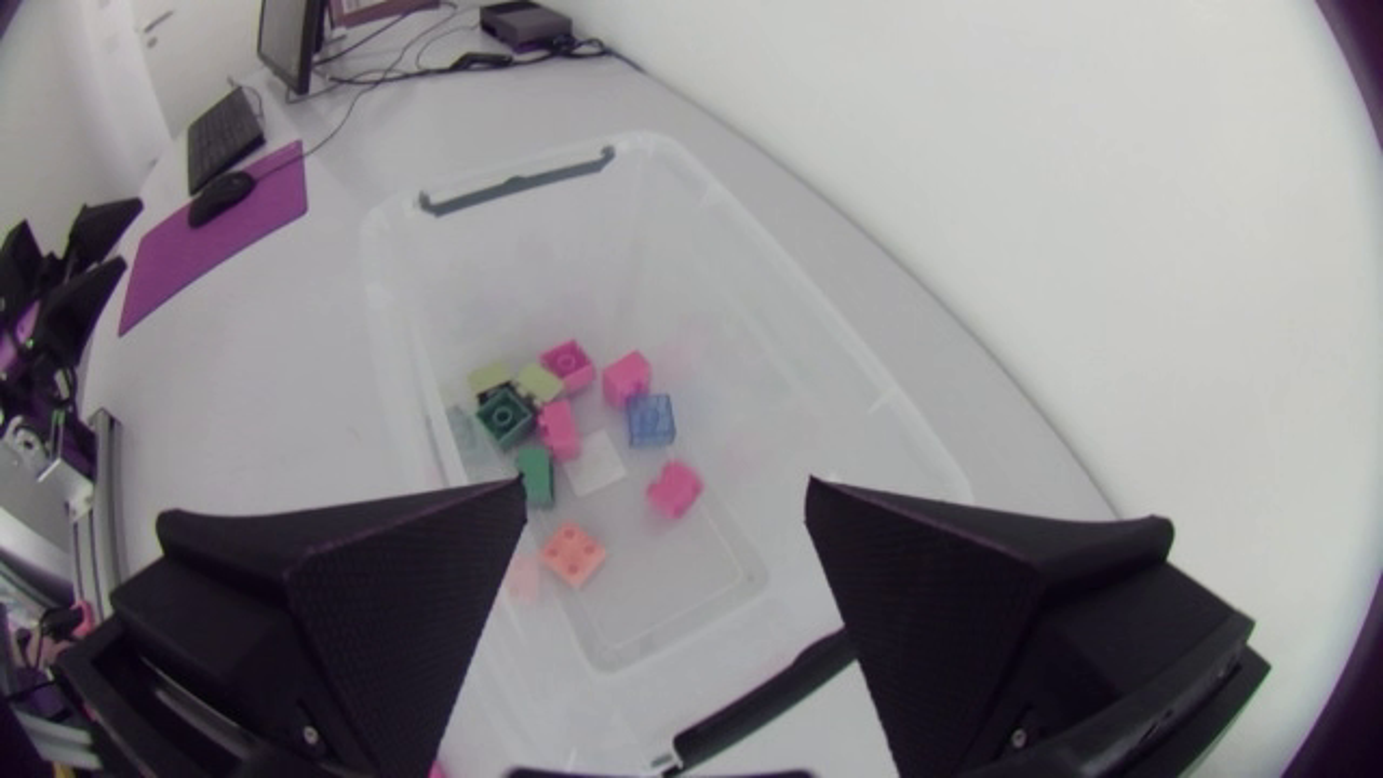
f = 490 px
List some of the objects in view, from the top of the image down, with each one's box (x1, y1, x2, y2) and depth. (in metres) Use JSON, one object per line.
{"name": "clear plastic bin", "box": [363, 134, 970, 774], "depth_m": 0.303}
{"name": "pink toy block", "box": [540, 339, 596, 395], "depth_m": 0.363}
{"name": "pink toy block", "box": [603, 350, 650, 408], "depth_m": 0.350}
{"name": "blue toy block", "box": [627, 393, 676, 447], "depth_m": 0.342}
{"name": "pink toy block", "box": [538, 400, 581, 460], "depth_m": 0.322}
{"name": "pink toy block", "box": [646, 460, 702, 519], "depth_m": 0.314}
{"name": "pink toy block", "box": [542, 521, 605, 588], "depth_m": 0.283}
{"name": "pink toy block", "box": [506, 553, 540, 603], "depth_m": 0.290}

